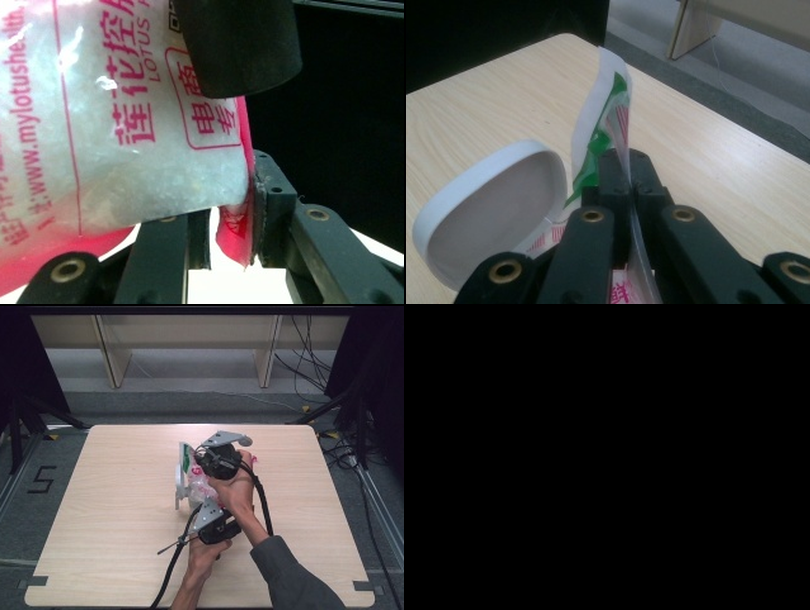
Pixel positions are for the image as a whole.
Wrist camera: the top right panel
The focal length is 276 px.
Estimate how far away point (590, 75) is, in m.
0.47
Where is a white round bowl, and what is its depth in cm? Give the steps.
Location: (492, 209)
Edges: (423, 257), (562, 165)
Span in pixels = √((562 - 423)² + (257 - 165)²) = 167 px
Actual span ≈ 7.2 cm
Distance from the camera = focal length × actual span / span in pixels = 276 × 7.2 / 167 = 11.9 cm
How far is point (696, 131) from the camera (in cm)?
39.3
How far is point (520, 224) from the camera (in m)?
0.15
